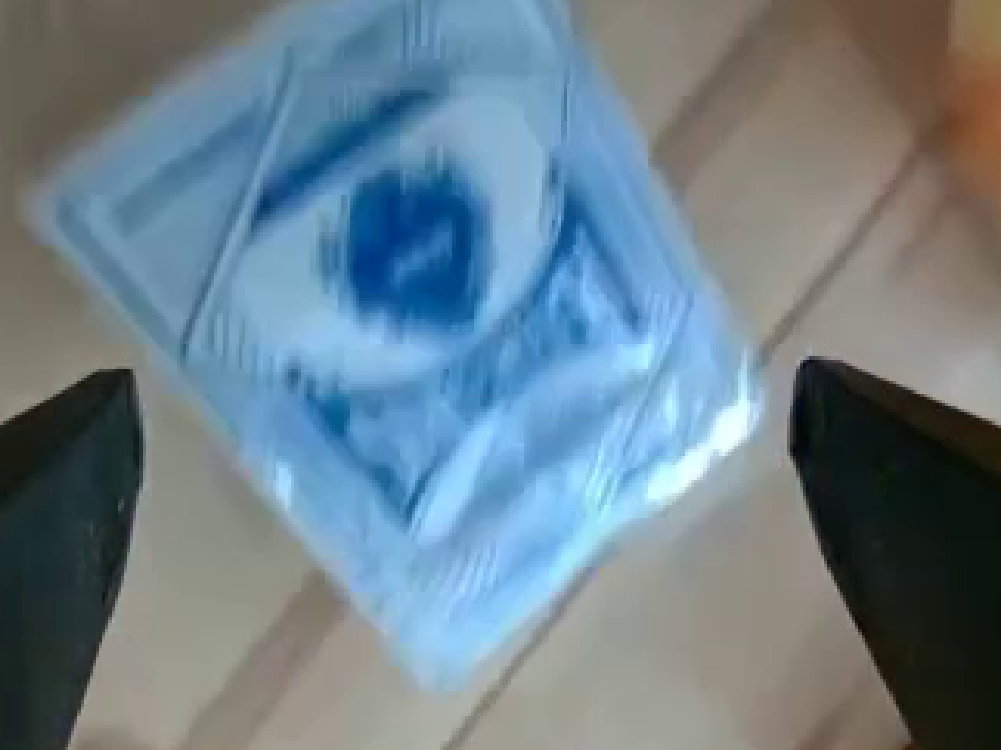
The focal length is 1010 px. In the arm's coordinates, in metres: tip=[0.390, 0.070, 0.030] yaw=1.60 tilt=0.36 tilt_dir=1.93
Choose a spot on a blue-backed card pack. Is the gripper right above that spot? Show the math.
Blue-backed card pack: pixel (401, 367)
Going straight down, the gripper lands at: (470, 407)
Gap right in the image: about -0.008 m
Gap up in the image: about 0.005 m
Image right, in the arm's axes = (cos(yaw), sin(yaw)) = (cos(1.60), sin(1.60)) = (-0.029, 1.000)
Image up, in the arm's axes = (-sin(yaw), cos(yaw)) = (-1.000, -0.029)
Move = gap right * image right + gap up * image up = -0.008 * (-0.029, 1.000) + 0.005 * (-1.000, -0.029) = (-0.005, -0.008) m
New position = tip + move = (0.390, 0.070) + (-0.005, -0.008) = (0.385, 0.062) m
Length of the move = sqrt((-0.005)^2 + (-0.008)^2) = 0.009 m
Lined up (within 0.02 m)? 0.009 < 0.02, so yes
